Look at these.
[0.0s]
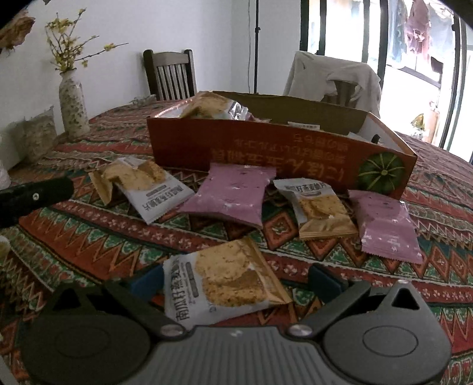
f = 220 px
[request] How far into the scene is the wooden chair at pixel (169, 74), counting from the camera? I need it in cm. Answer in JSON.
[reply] {"result_cm": 89.7}
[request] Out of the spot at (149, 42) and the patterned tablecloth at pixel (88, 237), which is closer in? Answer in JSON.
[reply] {"result": "patterned tablecloth at pixel (88, 237)"}
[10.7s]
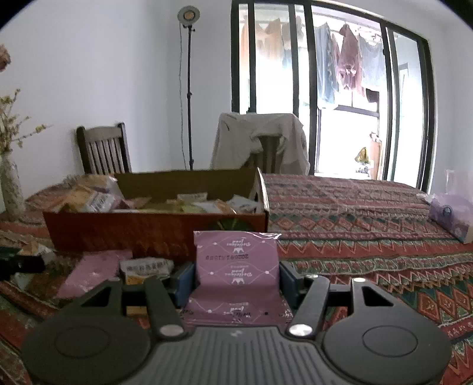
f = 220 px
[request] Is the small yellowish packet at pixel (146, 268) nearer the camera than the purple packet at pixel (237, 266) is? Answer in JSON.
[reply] {"result": false}
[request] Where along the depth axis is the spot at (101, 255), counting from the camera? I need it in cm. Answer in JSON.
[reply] {"result_cm": 23.2}
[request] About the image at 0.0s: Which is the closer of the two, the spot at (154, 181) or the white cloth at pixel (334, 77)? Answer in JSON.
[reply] {"result": "spot at (154, 181)"}
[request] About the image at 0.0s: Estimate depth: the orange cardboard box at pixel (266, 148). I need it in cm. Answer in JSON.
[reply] {"result_cm": 23.0}
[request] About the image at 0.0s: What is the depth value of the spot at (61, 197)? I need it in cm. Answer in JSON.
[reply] {"result_cm": 12.5}
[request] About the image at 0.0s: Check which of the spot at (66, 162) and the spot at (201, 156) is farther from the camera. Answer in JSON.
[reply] {"result": "spot at (66, 162)"}
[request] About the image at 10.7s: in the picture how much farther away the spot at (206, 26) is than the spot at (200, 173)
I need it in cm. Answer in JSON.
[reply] {"result_cm": 106.8}
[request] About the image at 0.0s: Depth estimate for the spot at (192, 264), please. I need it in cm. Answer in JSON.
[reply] {"result_cm": 14.5}
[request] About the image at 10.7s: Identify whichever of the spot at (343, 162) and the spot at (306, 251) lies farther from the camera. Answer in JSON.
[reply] {"result": "spot at (343, 162)"}
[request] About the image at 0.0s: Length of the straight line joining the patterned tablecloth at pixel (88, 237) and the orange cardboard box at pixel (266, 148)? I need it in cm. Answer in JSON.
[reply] {"result_cm": 20.8}
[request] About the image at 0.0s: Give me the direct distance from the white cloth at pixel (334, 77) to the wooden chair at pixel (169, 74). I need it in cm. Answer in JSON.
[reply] {"result_cm": 85.2}
